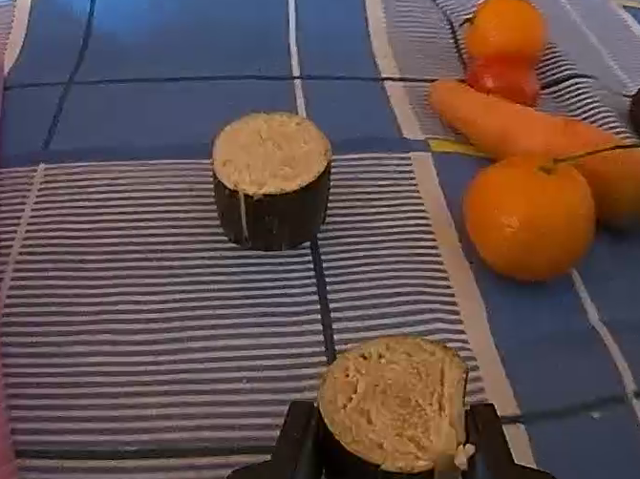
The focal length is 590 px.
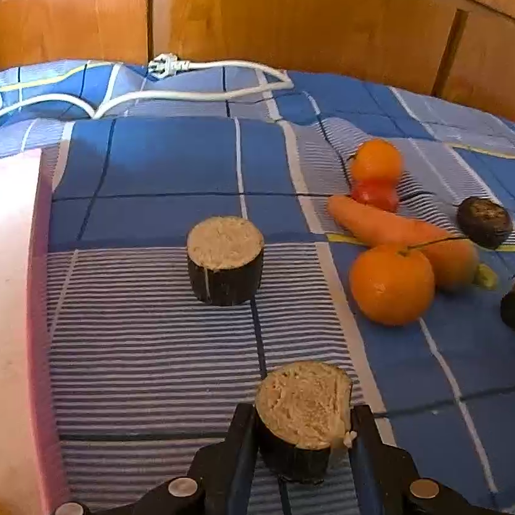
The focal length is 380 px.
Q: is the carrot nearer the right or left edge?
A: right
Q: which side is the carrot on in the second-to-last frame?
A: right
